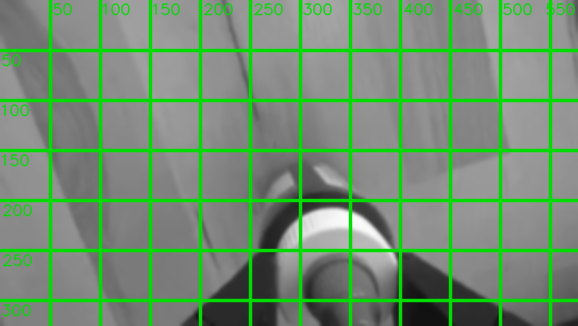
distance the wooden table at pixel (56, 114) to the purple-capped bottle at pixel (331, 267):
14 centimetres
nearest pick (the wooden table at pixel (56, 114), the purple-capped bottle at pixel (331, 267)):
the purple-capped bottle
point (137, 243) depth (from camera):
19 centimetres
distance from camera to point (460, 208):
20 centimetres
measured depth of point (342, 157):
19 centimetres
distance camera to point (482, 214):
20 centimetres
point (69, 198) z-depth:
19 centimetres
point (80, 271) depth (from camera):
19 centimetres
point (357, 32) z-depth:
19 centimetres
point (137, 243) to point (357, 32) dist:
12 centimetres
